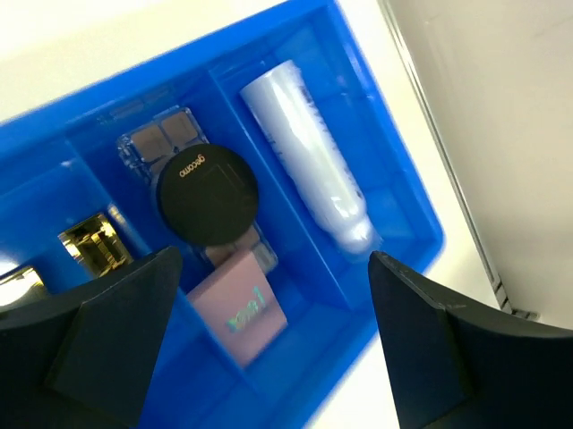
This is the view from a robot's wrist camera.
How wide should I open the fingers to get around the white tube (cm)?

4.1

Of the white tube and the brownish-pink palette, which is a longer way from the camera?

white tube

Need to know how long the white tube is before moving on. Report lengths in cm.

15.2

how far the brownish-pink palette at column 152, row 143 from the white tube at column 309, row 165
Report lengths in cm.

10.6

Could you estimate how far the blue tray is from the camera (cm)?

25.8

